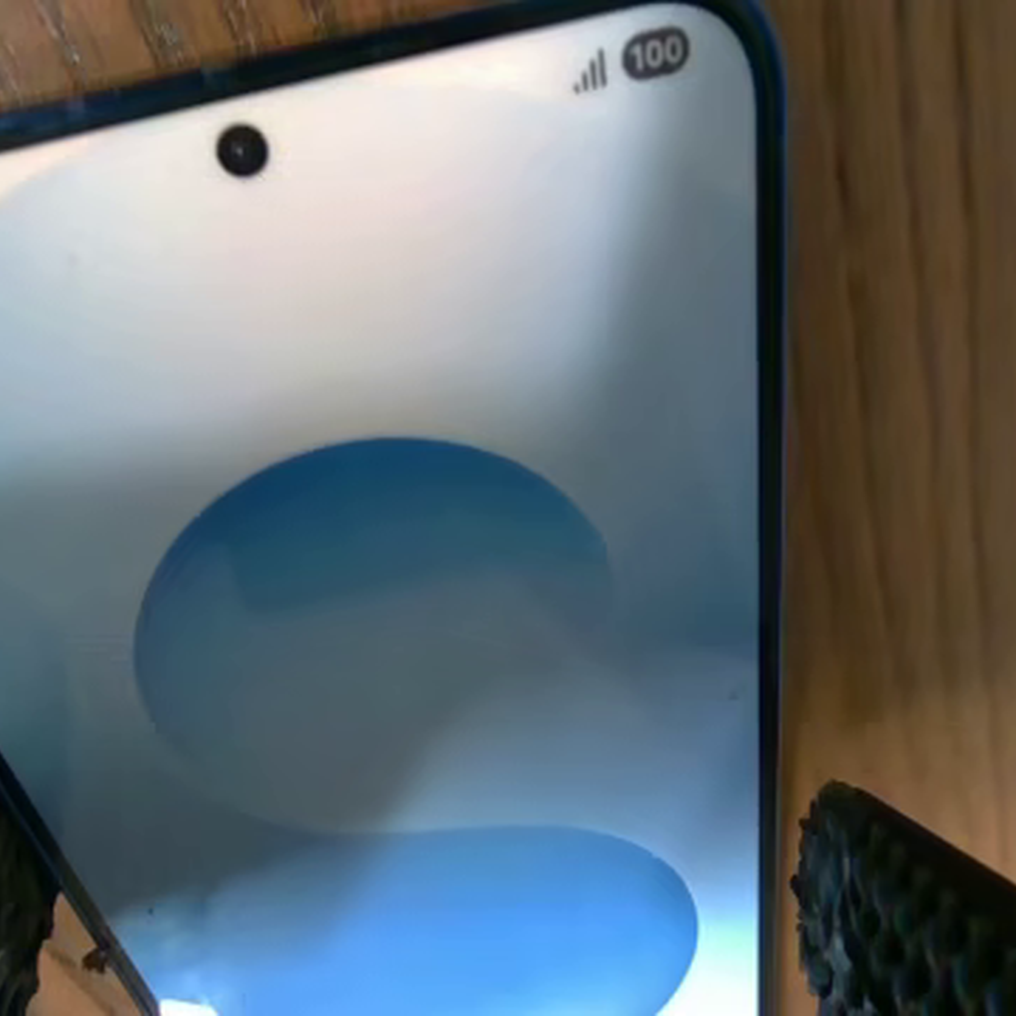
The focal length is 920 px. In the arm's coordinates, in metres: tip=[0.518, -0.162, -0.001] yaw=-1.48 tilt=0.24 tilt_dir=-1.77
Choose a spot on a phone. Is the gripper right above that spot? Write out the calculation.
Phone: at (252, 365)
Going straight down, the gripper lands at: (424, 833)
Error right in the image ≈ -0.013 m
Error up in the image ≈ 0.052 m
Image right, in the arm's axes = (cos(yaw), sin(yaw)) = (cos(-1.48), sin(-1.48)) = (0.091, -0.996)
Image up, in the arm's axes = (-sin(yaw), cos(yaw)) = (0.996, 0.091)
Move = error right × image right + error up × image up = -0.013 × (0.091, -0.996) + 0.052 × (0.996, 0.091) = (0.051, 0.018) m
Goal = tip + move = (0.518, -0.162) + (0.051, 0.018) = (0.569, -0.144) m
Distance to move = √(0.051² + 0.018²) = 0.054 m
Lined up (within 0.02 m)? 0.054 ≥ 0.02, so no
